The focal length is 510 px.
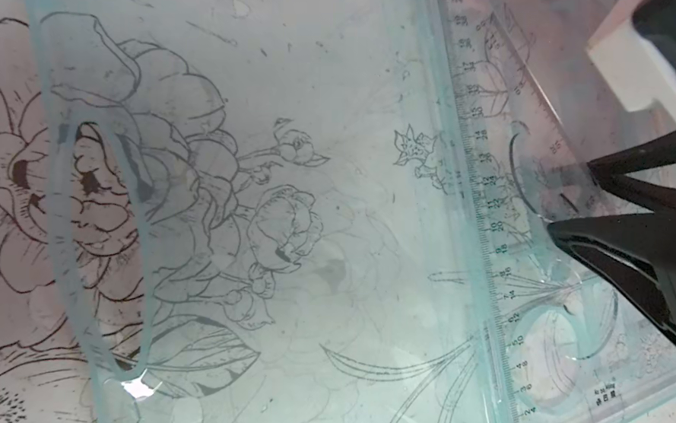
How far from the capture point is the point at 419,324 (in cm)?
21.9

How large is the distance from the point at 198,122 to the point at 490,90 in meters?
0.136

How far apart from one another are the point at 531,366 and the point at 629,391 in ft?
0.229

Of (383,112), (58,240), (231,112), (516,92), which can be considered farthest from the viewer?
(516,92)

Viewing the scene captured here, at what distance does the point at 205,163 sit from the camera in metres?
0.196

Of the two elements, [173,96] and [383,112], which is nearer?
[173,96]

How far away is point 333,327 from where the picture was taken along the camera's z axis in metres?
0.206

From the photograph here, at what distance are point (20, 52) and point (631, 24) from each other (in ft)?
0.627

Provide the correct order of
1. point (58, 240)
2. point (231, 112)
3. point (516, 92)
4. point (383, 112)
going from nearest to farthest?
point (58, 240), point (231, 112), point (383, 112), point (516, 92)

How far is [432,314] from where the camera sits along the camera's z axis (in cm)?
22.1

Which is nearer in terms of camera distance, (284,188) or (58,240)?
(58,240)

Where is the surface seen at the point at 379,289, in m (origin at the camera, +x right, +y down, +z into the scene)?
(0.018, 0.031, 0.214)

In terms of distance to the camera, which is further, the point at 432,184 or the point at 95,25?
the point at 432,184

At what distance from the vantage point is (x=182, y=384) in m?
0.186

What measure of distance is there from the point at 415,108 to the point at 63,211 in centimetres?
14.1

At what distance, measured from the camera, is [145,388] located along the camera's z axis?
0.598 ft

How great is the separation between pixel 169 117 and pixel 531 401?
19.7 cm

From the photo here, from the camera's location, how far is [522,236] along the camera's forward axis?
9.50 inches

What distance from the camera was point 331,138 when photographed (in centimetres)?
21.3

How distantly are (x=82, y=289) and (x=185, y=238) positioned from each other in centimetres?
3.5

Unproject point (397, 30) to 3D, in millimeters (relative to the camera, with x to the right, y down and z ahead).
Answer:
(27, -76, 228)

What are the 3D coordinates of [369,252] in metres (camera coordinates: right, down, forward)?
(0.014, 0.016, 0.214)

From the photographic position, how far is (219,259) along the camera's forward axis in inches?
7.64
